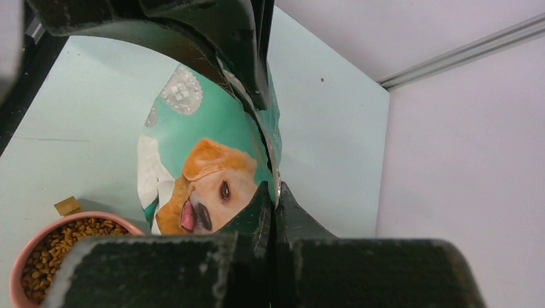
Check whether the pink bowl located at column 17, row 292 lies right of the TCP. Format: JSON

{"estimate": false}

